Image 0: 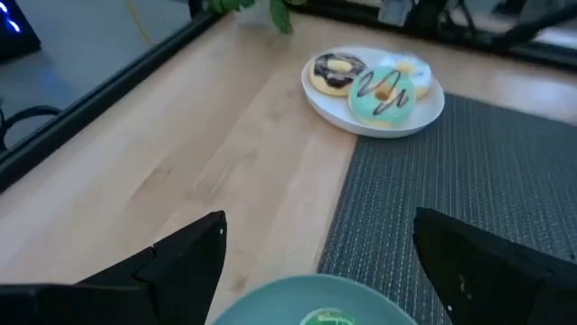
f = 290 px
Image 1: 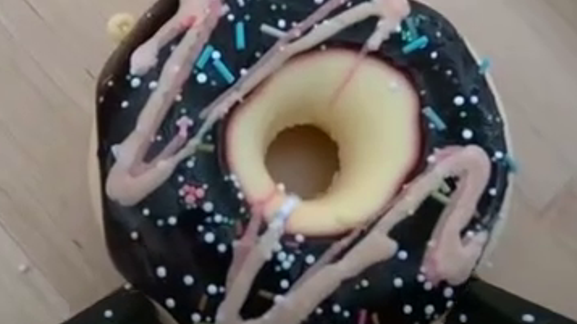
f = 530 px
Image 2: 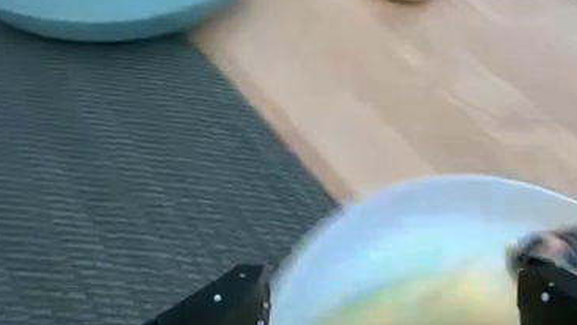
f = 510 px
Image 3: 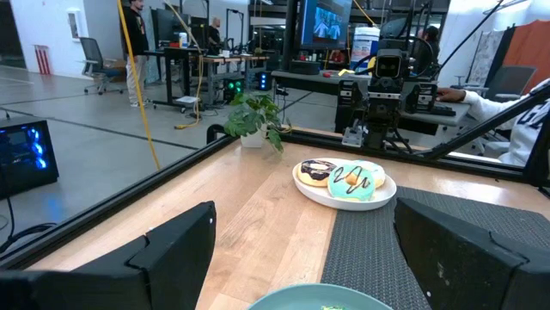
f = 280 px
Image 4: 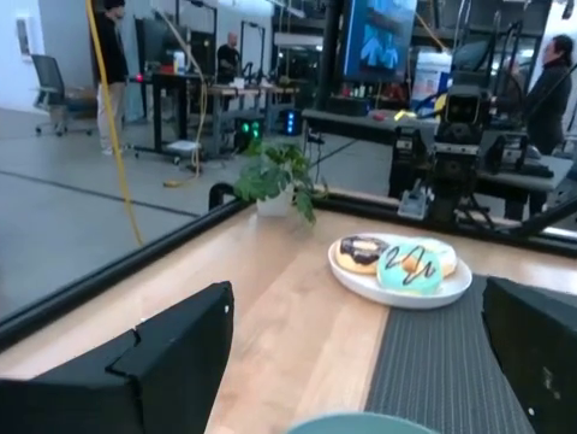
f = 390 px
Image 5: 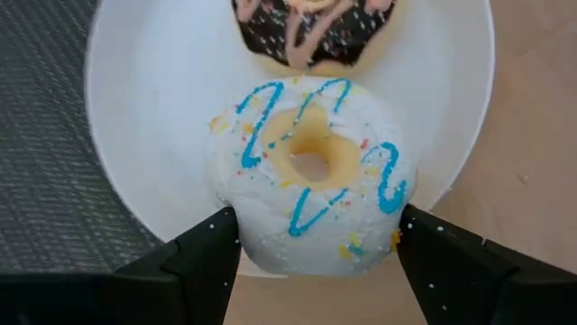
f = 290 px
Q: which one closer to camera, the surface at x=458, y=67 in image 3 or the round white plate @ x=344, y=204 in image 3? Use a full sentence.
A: Of the surface at x=458, y=67 in image 3 and the round white plate @ x=344, y=204 in image 3, the camera is closer to the round white plate @ x=344, y=204 in image 3.
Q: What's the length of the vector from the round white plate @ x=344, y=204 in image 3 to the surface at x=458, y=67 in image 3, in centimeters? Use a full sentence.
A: The round white plate @ x=344, y=204 in image 3 and the surface at x=458, y=67 in image 3 sit about 503 cm from each other.
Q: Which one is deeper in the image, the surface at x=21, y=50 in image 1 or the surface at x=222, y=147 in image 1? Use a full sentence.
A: Between the surface at x=222, y=147 in image 1 and the surface at x=21, y=50 in image 1, the more distant from the lens is the surface at x=21, y=50 in image 1.
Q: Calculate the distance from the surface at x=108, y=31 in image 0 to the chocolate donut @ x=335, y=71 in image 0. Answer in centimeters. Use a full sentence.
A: A straight line from the surface at x=108, y=31 in image 0 to the chocolate donut @ x=335, y=71 in image 0 would be 231 cm long.
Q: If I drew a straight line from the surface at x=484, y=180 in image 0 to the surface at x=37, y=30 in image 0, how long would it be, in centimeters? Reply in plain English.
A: Straight-line distance, the surface at x=484, y=180 in image 0 to the surface at x=37, y=30 in image 0: 278 cm.
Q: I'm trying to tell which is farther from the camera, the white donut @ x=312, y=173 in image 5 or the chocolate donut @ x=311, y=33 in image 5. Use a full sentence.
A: Between the white donut @ x=312, y=173 in image 5 and the chocolate donut @ x=311, y=33 in image 5, the greater distance from the camera belongs to the chocolate donut.
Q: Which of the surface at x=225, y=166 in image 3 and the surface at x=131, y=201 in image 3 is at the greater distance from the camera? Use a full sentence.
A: Between the surface at x=225, y=166 in image 3 and the surface at x=131, y=201 in image 3, the more distant from the lens is the surface at x=225, y=166 in image 3.
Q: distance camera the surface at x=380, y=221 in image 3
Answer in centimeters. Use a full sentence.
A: Seen from the camera, the surface at x=380, y=221 in image 3 lies at a depth of 45 cm.
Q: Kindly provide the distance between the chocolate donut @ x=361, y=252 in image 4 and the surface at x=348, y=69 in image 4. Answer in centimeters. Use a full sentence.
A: The 3D distance between the chocolate donut @ x=361, y=252 in image 4 and the surface at x=348, y=69 in image 4 comes to 83 cm.
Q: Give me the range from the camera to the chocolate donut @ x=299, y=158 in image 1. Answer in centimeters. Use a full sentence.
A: The chocolate donut @ x=299, y=158 in image 1 sits 9 cm from the camera.
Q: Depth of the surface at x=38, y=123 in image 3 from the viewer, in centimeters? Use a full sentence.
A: Along the camera's viewing axis, the surface at x=38, y=123 in image 3 is 197 cm out.
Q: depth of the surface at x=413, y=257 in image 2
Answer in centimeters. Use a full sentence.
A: The z-distance from the camera to the surface at x=413, y=257 in image 2 is 21 cm.
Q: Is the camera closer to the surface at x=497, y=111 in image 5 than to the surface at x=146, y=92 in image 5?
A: yes
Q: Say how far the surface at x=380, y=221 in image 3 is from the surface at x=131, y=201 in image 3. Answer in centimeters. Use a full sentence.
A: The Euclidean distance from the surface at x=380, y=221 in image 3 to the surface at x=131, y=201 in image 3 measures 40 cm.
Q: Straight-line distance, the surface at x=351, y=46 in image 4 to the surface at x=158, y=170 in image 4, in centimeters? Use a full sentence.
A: The surface at x=351, y=46 in image 4 and the surface at x=158, y=170 in image 4 are 322 cm apart.
